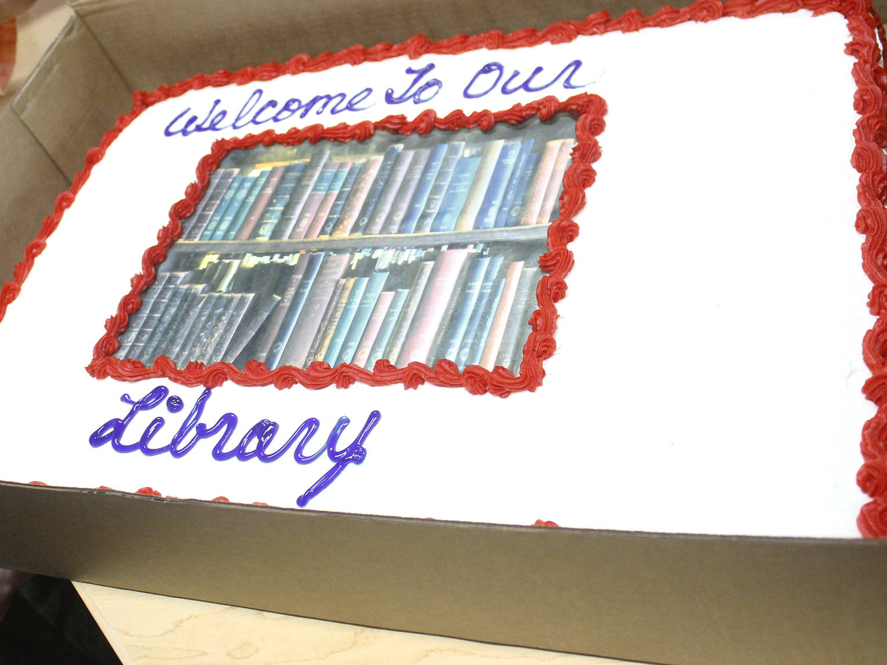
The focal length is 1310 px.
the red icing border seen at (866, 163) depth (from camera)	72.6 cm
the edible photo on cake observed depth	82.4 cm
Distance (the edible photo on cake seen at (363, 252), the red icing border seen at (866, 163))	29.8 cm
greater camera distance (the spot at (461, 391), the spot at (255, 205))	the spot at (255, 205)
